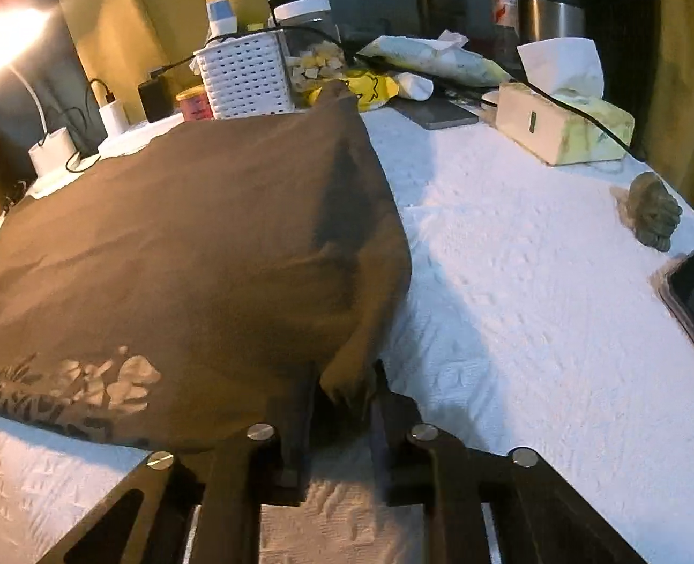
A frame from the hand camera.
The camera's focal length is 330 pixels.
Looking at this photo, is the white basket at 245,77 or the spot at 129,366 farther from where the picture was taken? Answer in a sentence.
The white basket at 245,77 is farther.
What's the range from the camera to the spot at 494,151? Answer in a sentence.
Its depth is about 25.1 centimetres.
How far off is the spot at 273,246 from whoever took this picture? Tell me briefly.
17.5 centimetres or so.
